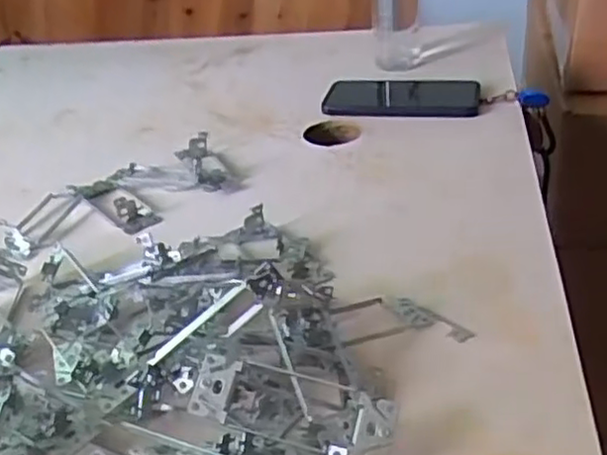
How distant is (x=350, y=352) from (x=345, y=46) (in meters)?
0.548

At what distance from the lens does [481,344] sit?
1.389 ft

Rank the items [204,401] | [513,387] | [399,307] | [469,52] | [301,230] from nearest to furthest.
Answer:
1. [204,401]
2. [513,387]
3. [399,307]
4. [301,230]
5. [469,52]

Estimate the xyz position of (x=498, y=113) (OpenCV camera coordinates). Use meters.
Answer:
(0.198, -0.116, 0.691)

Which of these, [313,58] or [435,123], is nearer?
[435,123]

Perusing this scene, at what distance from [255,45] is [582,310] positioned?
578mm

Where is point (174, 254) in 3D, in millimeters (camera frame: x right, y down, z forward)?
(-89, 19, 475)

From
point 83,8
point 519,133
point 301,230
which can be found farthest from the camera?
point 83,8

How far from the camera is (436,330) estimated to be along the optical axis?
0.436 m

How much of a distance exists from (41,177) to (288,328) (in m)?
0.365

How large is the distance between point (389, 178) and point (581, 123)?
36.3 cm

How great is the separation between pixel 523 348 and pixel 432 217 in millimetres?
150

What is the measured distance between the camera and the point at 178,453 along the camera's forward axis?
35.3 cm

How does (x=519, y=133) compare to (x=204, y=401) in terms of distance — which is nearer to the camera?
(x=204, y=401)

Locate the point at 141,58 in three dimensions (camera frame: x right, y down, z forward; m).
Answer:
(-0.210, -0.218, 0.886)

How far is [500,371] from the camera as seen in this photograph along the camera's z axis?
1.328ft

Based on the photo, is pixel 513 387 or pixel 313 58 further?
pixel 313 58

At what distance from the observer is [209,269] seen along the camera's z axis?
46.7 cm

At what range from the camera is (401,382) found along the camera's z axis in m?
0.400

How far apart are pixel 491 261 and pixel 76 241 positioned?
0.335 m

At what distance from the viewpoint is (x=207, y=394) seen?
36.0cm

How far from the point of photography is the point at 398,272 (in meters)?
0.480

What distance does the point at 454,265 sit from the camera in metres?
0.486
